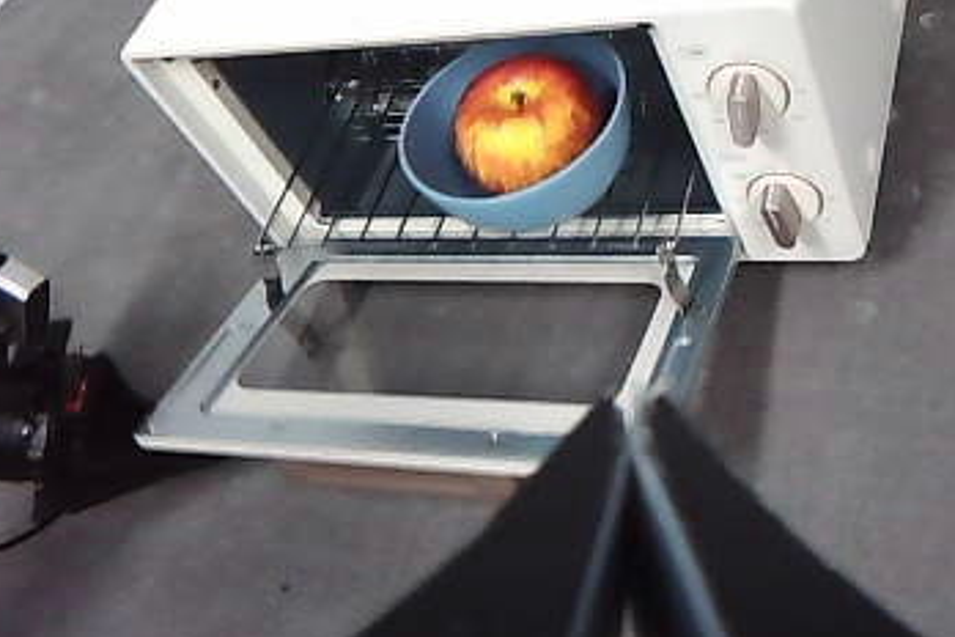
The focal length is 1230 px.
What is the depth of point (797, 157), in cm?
58.3
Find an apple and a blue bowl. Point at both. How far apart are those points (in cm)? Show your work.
Apple: pixel (533, 111), depth ≈ 58.7 cm
Blue bowl: pixel (434, 171), depth ≈ 62.1 cm
Gap in the image plane ≈ 6.0 cm
Depth gap = 62.1 - 58.7 = 3.4 cm
Distance = √(gap in the image plane² + depth gap²) = √(6.0² + 3.4²) = 6.9 cm
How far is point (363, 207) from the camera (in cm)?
71.6
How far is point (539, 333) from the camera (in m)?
0.698
